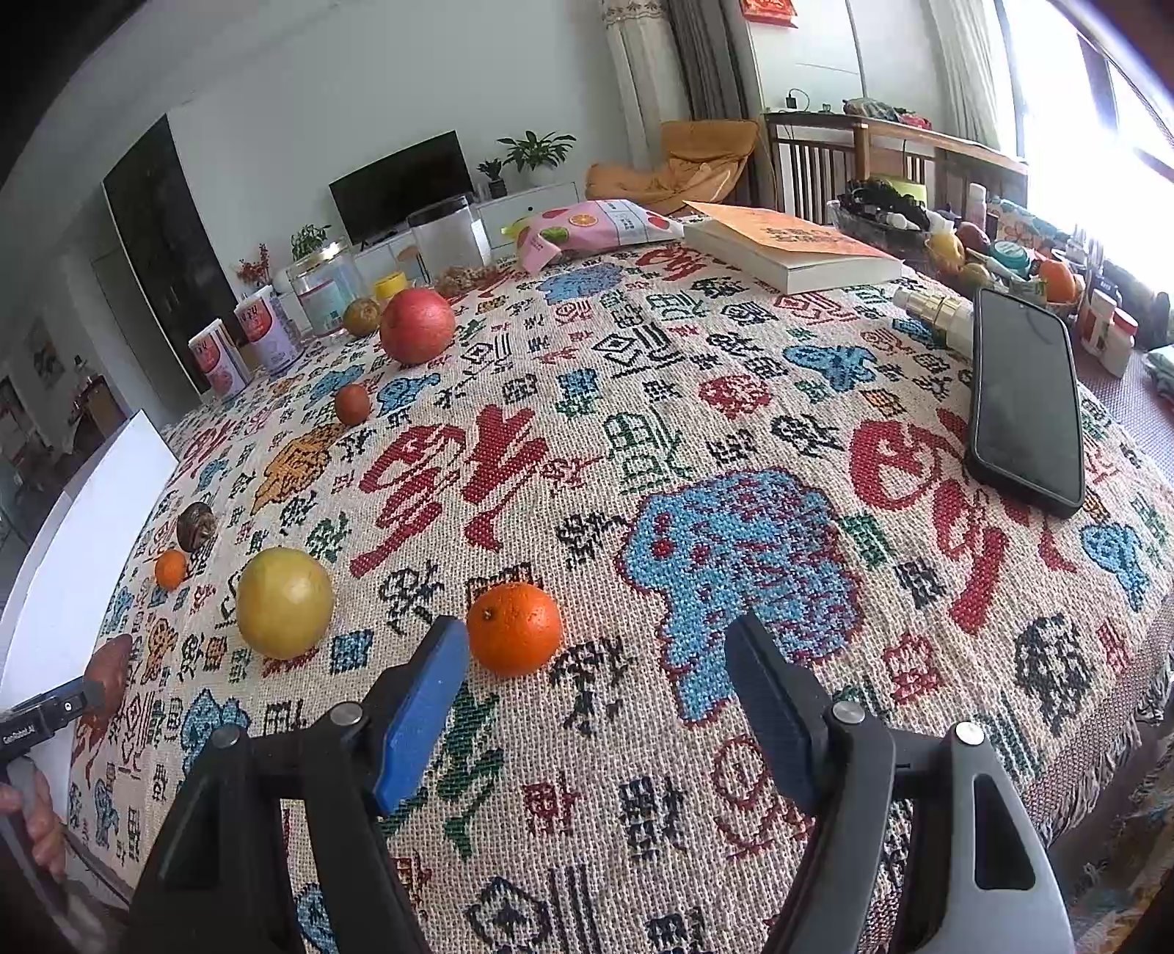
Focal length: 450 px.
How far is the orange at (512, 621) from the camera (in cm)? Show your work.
True span ≈ 3.3 cm
Edge pixels: (503, 581), (526, 674)
Span in pixels = √((526 - 503)² + (674 - 581)²) = 96 px
Depth = focal length · true span / span in pixels = 450 · 3.3 / 96 = 15.5 cm
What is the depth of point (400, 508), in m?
0.23
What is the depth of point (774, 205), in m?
1.84
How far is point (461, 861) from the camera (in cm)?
10.7
